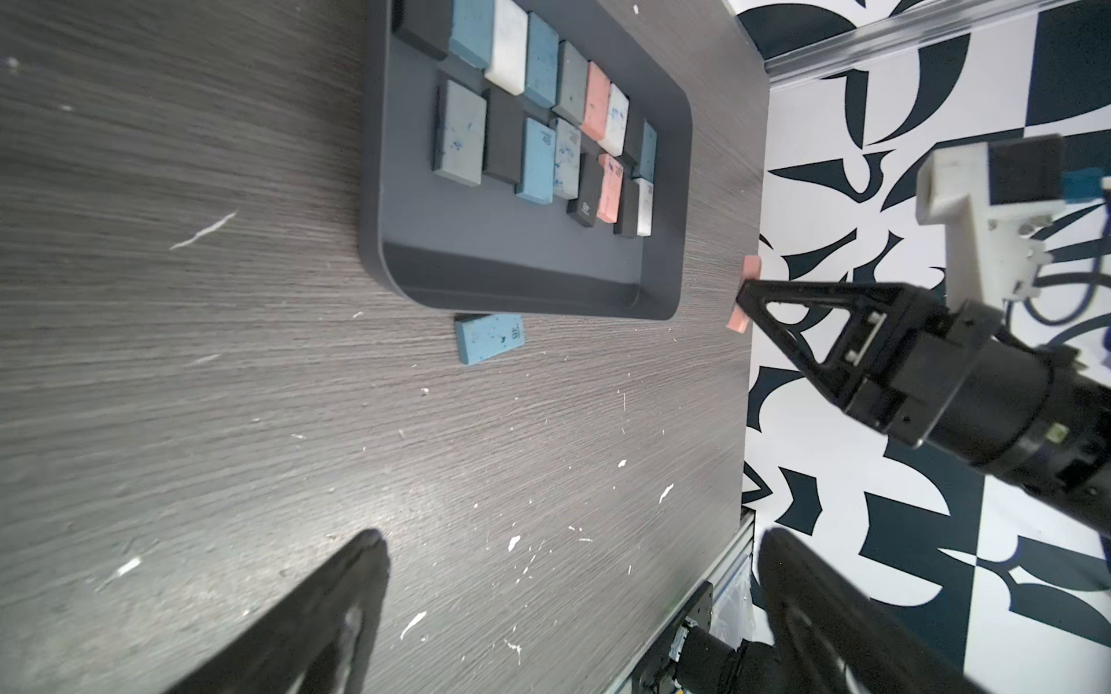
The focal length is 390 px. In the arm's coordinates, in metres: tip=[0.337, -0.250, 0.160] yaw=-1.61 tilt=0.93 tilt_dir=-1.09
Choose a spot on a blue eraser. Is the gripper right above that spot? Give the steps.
Blue eraser: pixel (488, 336)
Where the gripper would land: (342, 433)
Error right in the picture ≈ 0.078 m
Error up in the picture ≈ 0.041 m
Picture right, in the arm's axes = (cos(yaw), sin(yaw)) = (cos(-1.61), sin(-1.61)) = (-0.039, -0.999)
Picture up, in the arm's axes = (-sin(yaw), cos(yaw)) = (0.999, -0.039)
Move = error right × picture right + error up × picture up = 0.078 × (-0.039, -0.999) + 0.041 × (0.999, -0.039) = (0.038, -0.080) m
Goal = tip + move = (0.337, -0.250) + (0.038, -0.080) = (0.375, -0.330) m
Length of the move = √(0.038² + (-0.080)²) = 0.089 m
Lined up (within 0.02 m)? 0.089 ≥ 0.02, so no
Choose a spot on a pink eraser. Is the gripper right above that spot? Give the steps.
Pink eraser: pixel (611, 167)
Where the gripper would land: (342, 433)
Error right in the picture ≈ 0.196 m
Error up in the picture ≈ 0.162 m
Picture right, in the arm's axes = (cos(yaw), sin(yaw)) = (cos(-1.61), sin(-1.61)) = (-0.039, -0.999)
Picture up, in the arm's axes = (-sin(yaw), cos(yaw)) = (0.999, -0.039)
Move = error right × picture right + error up × picture up = 0.196 × (-0.039, -0.999) + 0.162 × (0.999, -0.039) = (0.154, -0.202) m
Goal = tip + move = (0.337, -0.250) + (0.154, -0.202) = (0.491, -0.452) m
Length of the move = √(0.154² + (-0.202)²) = 0.254 m
Lined up (within 0.02 m)? 0.254 ≥ 0.02, so no
